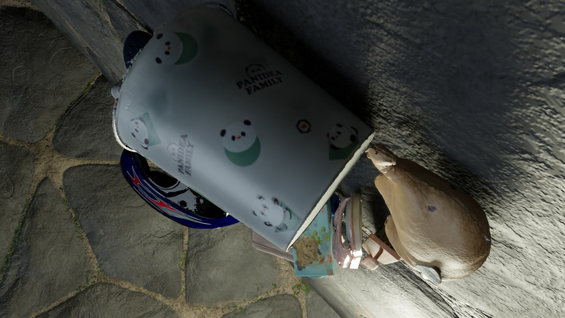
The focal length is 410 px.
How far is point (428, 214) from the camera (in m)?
0.420
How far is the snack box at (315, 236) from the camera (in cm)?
77.6
